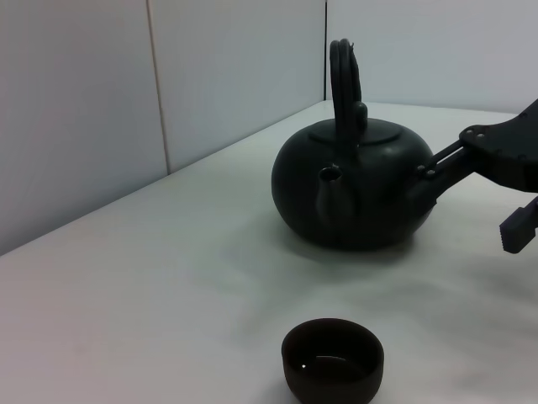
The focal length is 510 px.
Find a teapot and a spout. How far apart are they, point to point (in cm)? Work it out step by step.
Teapot: pixel (357, 181), depth ≈ 34.9 cm
Spout: pixel (334, 204), depth ≈ 35.2 cm
Offset in the image plane ≈ 2.2 cm
Depth offset = 35.2 - 34.9 = 0.3 cm
Straight-line distance = √(offset in the image plane² + depth offset²) = √(2.2² + 0.3²) = 2.2 cm
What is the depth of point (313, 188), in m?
0.370
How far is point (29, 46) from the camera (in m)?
0.415
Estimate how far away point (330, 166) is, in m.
0.359
